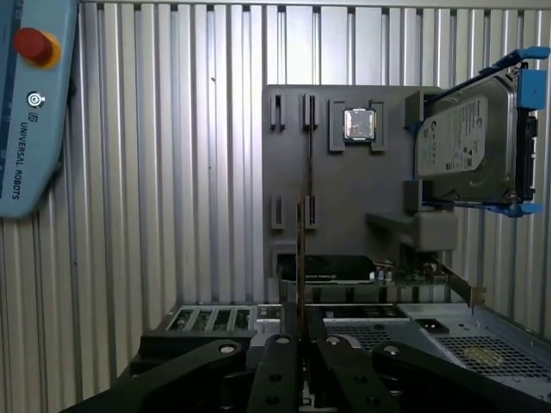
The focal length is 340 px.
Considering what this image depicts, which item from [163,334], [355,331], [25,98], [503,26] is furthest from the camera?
[503,26]

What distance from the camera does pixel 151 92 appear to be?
1.232ft

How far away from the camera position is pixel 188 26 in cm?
37.4

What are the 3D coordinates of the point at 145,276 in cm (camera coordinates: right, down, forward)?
(-14.9, 7.5, 38.7)

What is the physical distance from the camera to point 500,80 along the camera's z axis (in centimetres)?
24.8

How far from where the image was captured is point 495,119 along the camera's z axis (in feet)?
0.832

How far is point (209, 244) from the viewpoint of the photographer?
0.387 meters

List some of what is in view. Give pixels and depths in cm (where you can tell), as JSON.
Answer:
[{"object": "ram", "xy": [300, 249]}, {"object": "small silver processor chip", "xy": [361, 125], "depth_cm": 36.7}, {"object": "blue teach pendant", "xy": [34, 104], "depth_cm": 33.9}, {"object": "blue bracket", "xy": [532, 89], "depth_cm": 23.0}]

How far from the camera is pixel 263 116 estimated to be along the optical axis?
0.375 m

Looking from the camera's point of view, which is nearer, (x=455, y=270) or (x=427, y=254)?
(x=427, y=254)

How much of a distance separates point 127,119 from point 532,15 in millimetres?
476

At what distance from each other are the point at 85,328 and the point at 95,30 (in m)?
0.334

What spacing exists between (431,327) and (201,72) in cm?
37.2

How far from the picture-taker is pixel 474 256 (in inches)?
15.88

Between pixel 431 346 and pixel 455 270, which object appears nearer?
pixel 431 346

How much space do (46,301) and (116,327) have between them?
3.29 inches

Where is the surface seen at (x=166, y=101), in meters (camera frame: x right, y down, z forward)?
(-0.122, -0.122, 0.377)

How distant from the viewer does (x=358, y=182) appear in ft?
1.254
